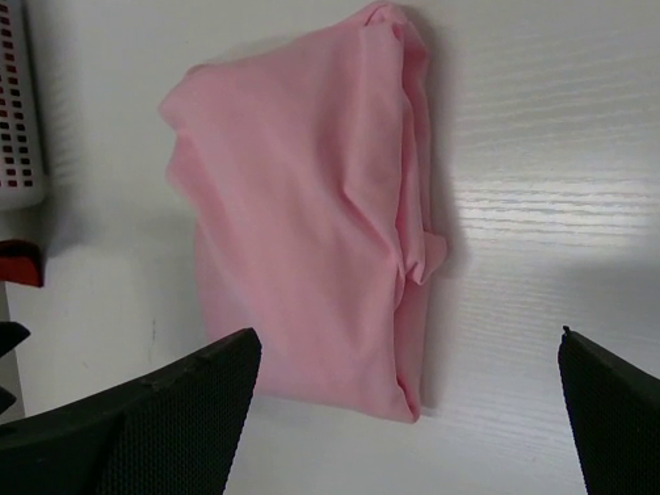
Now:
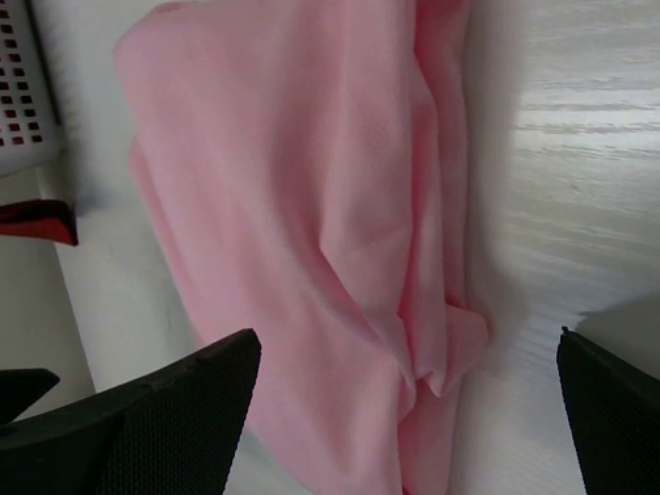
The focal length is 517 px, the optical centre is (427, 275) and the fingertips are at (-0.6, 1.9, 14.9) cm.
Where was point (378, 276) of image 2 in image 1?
[382, 203]
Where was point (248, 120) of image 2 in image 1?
[297, 118]
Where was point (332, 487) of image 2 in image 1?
[344, 367]
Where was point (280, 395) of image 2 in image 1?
[308, 293]
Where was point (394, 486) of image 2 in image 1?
[390, 355]
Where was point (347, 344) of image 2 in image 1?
[359, 252]
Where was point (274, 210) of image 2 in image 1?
[315, 167]
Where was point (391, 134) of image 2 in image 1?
[393, 117]
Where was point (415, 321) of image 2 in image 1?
[405, 232]
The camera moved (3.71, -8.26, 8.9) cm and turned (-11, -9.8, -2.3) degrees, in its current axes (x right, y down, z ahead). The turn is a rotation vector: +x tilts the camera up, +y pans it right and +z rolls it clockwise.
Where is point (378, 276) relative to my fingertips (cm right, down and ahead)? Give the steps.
Match in image 1: (382, 203)
Lens distortion: small
With the camera's turn undone = (382, 203) rotated by (11, 9.8, 2.3) degrees = (476, 97)
Shift in y = 97 − 276 = -179 px
Pixels from centre = 97 − 275 = -178 px
Depth = (focal length × move down − pixels from centre × move ahead) ÷ shift = (517 × (-8.26) − (-178) × 8.9) ÷ (-179) = (-4270.42 − (-1584.2)) ÷ (-179) = -2686.22 ÷ (-179) = 15.0 cm
Right of the camera = (x − centre x) × depth ÷ focal length = (378 − 427) × 15.0 ÷ 517 = -1.4 cm
Down from the camera = (y − centre y) × depth ÷ focal length = (276 − 275) × 15.0 ÷ 517 = 0.0 cm
From the fingertips = (right, down, depth) − fingertips = (-1.4, 0.0, 15.0) − (-0.6, 1.9, 14.9) = (-0.8, -1.9, 0.1) cm
Between the fingers? maybe
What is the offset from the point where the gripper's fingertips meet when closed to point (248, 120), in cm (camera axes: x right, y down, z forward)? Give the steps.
Match in image 1: (297, 118)
Lens distortion: small
With the camera's turn undone = (297, 118) rotated by (11, 9.8, 2.3) degrees = (390, 4)
Shift in x = 390 − 248 = 142 px
Pixels from centre = 390 − 427 = -37 px
Depth = (focal length × move right − pixels from centre × move ahead) ÷ shift = (517 × 3.71 − (-37) × 8.9) ÷ 142 = (1918.07 − (-329.3)) ÷ 142 = 2247.37 ÷ 142 = 15.8 cm
Right of the camera = (x − centre x) × depth ÷ focal length = (248 − 427) × 15.8 ÷ 517 = -5.5 cm
Down from the camera = (y − centre y) × depth ÷ focal length = (120 − 275) × 15.8 ÷ 517 = -4.7 cm
From the fingertips = (right, down, depth) − fingertips = (-5.5, -4.7, 15.8) − (-0.6, 1.9, 14.9) = (-4.9, -6.6, 0.9) cm
Between the fingers? no
